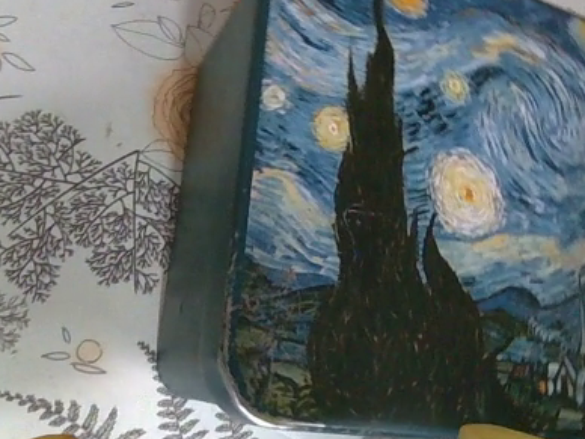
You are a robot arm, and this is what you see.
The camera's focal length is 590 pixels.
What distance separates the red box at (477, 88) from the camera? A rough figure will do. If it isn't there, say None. None
